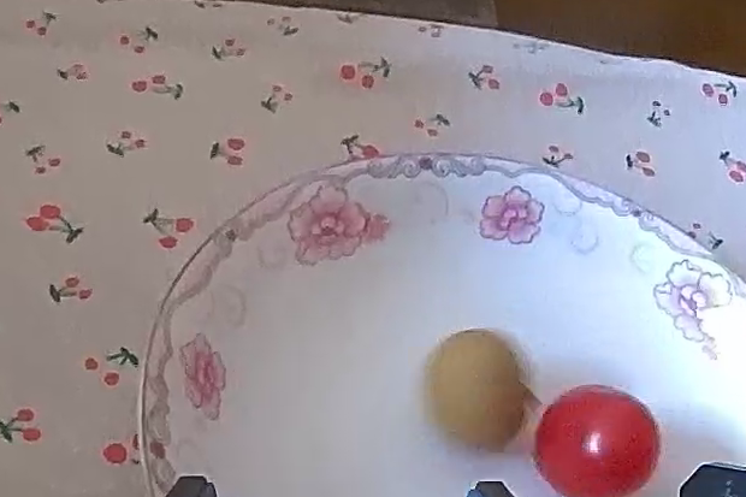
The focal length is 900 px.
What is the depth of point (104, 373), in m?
0.239
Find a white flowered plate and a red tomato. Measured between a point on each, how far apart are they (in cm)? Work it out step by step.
White flowered plate: at (292, 335), depth: about 24.2 cm
Red tomato: at (593, 433), depth: about 21.4 cm
Difference in the image plane: about 7.9 cm
Depth difference = 24.2 - 21.4 = 2.8 cm
Straight-line distance = sqrt(difference in the image plane^2 + depth difference^2) = sqrt(7.9^2 + 2.8^2) = 8.4 cm
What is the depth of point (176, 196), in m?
0.290
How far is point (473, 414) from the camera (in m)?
0.225
